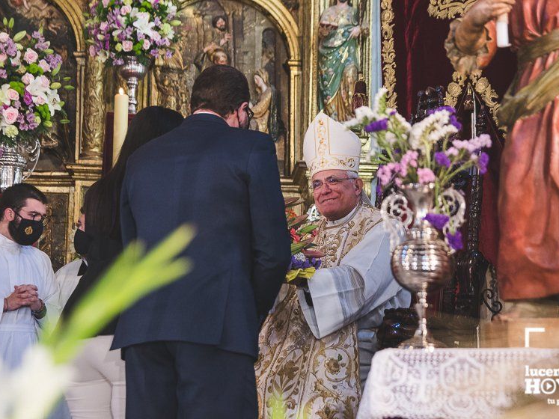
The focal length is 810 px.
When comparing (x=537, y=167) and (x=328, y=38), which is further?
(x=328, y=38)

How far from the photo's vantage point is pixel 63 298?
16.5 feet

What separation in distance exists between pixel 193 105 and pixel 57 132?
16.1ft

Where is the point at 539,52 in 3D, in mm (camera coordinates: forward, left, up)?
(3294, -1066, 645)

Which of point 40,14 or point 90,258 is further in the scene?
point 40,14

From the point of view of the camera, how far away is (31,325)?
4.75 m

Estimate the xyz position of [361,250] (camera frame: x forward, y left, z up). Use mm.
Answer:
(3916, -396, -198)

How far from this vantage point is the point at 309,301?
369 centimetres

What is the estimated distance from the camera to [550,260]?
306 centimetres

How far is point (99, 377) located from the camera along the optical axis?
10.5 ft

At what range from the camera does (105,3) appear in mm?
5779

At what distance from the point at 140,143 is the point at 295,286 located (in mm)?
1285

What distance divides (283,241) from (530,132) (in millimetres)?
1233

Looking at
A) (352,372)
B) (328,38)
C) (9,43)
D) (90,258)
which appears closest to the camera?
(90,258)

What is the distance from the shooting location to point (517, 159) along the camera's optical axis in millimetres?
3231

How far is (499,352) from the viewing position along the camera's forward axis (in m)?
2.40

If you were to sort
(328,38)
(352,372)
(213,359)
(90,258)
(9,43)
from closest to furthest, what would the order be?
(213,359) → (90,258) → (352,372) → (9,43) → (328,38)

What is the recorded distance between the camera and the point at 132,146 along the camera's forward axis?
3.07 m

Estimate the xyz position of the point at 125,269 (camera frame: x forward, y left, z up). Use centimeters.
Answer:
(40, 8, -3)

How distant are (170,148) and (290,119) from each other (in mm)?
4752

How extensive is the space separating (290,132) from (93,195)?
14.4ft

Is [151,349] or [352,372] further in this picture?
[352,372]

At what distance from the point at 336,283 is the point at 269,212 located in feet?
3.79
